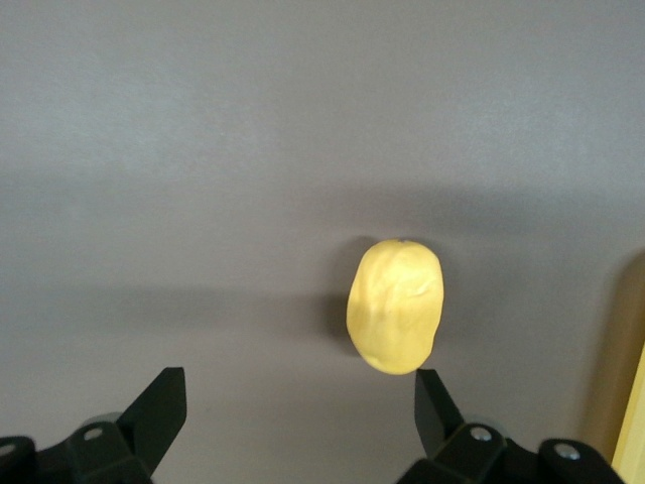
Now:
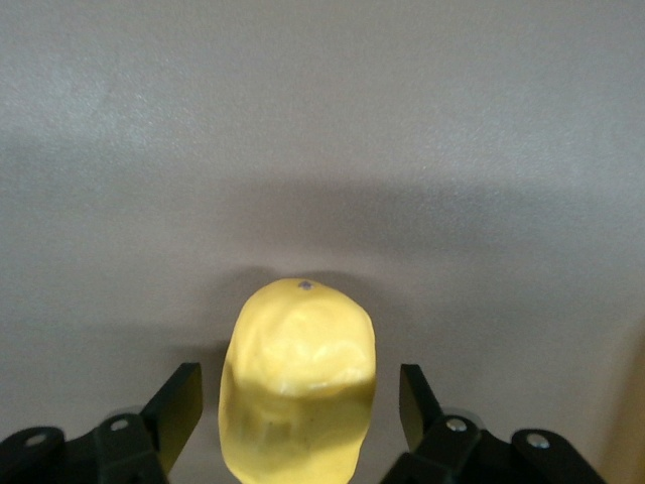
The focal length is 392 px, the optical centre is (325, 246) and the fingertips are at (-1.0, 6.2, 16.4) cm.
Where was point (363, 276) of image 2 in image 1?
[435, 241]
